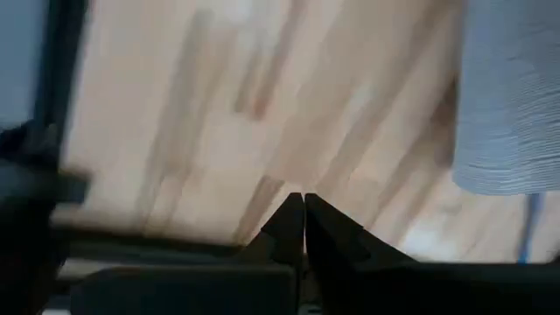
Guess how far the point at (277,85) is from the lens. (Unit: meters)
0.203 meters.

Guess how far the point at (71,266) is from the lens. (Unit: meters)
0.199 meters.

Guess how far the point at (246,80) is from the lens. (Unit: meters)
0.195 meters.

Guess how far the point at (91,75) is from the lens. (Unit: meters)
0.165 meters.

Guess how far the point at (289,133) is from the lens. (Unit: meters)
0.224 meters.

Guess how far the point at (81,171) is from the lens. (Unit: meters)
0.189 meters.

